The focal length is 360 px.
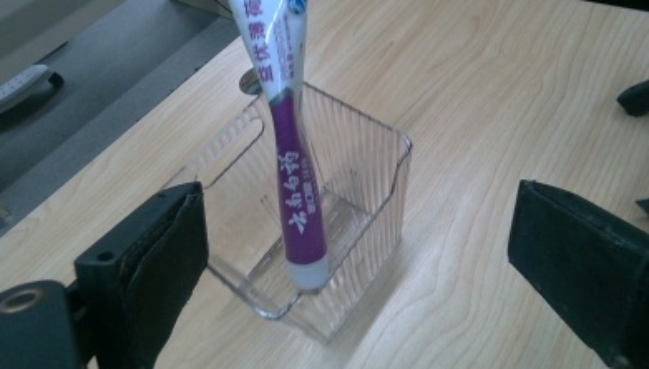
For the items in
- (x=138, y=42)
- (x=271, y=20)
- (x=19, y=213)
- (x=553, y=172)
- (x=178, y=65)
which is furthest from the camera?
(x=138, y=42)

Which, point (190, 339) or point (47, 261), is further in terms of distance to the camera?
point (47, 261)

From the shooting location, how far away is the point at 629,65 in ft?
1.028

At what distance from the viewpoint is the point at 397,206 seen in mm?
207

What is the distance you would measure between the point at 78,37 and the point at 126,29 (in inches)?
10.60

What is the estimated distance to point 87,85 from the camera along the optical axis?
1.464 metres

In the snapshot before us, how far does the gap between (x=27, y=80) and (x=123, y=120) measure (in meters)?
0.490

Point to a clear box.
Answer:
[382,185]

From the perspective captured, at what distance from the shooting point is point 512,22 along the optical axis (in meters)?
0.370

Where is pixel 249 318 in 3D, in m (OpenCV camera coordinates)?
(-0.053, 0.094, 0.253)

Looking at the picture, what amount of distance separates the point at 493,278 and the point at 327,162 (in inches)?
5.31

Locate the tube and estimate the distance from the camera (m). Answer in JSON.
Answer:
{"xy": [287, 128], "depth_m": 0.185}

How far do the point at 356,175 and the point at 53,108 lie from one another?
1658 mm

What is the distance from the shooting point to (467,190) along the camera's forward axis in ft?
0.906

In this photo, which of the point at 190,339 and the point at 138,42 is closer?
the point at 190,339

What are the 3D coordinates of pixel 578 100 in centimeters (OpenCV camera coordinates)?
(21.4, -7.1, 30.3)

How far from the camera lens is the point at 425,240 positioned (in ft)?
0.857

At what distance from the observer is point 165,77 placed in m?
1.400

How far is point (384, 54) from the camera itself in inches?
14.84
